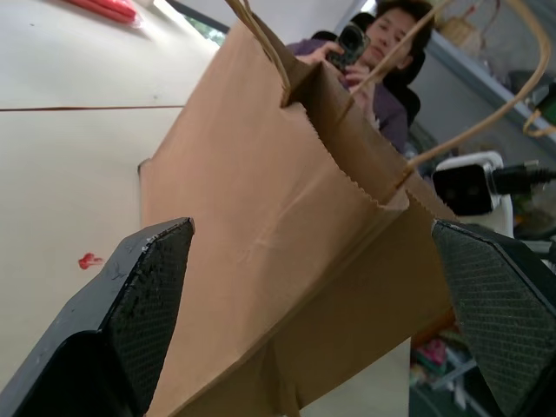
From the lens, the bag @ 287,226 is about 0.11m away.
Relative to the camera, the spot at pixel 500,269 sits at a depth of 0.07m.
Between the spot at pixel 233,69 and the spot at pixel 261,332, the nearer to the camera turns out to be the spot at pixel 261,332.
